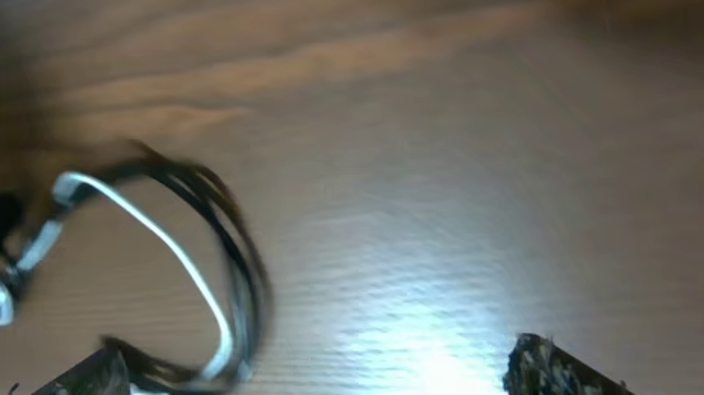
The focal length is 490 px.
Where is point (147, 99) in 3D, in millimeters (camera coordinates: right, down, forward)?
(-102, -49, 237)

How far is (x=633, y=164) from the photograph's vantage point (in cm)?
18.7

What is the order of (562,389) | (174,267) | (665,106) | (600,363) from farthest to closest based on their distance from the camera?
(174,267) > (600,363) > (665,106) > (562,389)

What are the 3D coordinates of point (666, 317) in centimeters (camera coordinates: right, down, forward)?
(11.7, 4.5, 19.3)

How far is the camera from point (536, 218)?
199 millimetres

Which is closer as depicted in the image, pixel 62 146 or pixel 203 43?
pixel 203 43

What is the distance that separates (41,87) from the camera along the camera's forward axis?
254mm

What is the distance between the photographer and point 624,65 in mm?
182

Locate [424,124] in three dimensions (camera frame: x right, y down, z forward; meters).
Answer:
(0.029, -0.029, 0.204)

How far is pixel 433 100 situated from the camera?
0.20 meters

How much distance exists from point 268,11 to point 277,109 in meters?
0.04

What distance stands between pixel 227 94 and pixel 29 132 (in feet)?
0.43

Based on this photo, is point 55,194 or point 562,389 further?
point 55,194

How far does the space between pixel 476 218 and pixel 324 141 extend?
0.235 ft

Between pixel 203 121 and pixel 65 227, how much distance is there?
0.11 metres

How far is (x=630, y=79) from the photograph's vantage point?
0.598 ft

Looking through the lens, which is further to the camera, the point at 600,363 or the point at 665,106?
the point at 600,363

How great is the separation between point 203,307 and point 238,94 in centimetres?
11.2

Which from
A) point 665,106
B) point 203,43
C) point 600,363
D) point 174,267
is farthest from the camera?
point 174,267

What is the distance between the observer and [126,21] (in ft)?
0.76

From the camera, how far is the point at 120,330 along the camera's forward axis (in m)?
0.27

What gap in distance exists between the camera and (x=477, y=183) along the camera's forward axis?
0.20 meters

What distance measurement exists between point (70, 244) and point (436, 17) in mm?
230
